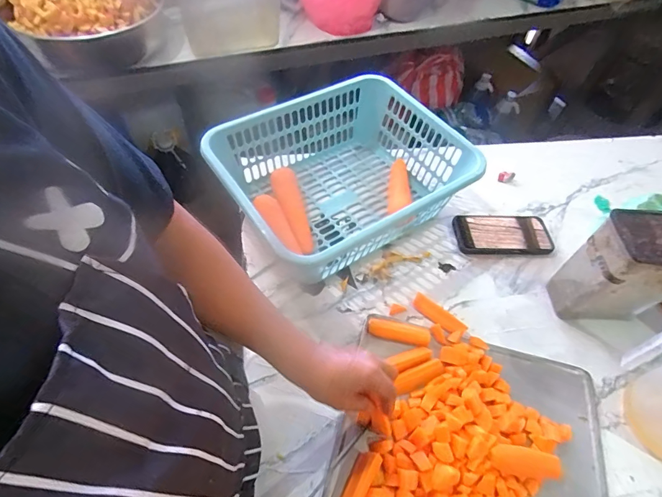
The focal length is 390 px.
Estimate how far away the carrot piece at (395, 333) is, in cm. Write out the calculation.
Opposite edges: (366, 325), (431, 340)
Actual size ≈ 10.0 cm
Apparent size = sqrt((431 - 366)^2 + (340 - 325)^2) = 67 px
Distance = focal length * actual size / apparent size = 390 * 10.0 / 67 = 58.2 cm
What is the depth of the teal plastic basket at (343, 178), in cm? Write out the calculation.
Opposite edges: (246, 216), (433, 112)
Actual size ≈ 37.3 cm
Apparent size = sqrt((433 - 246)^2 + (216 - 112)^2) = 214 px
Distance = focal length * actual size / apparent size = 390 * 37.3 / 214 = 68.0 cm
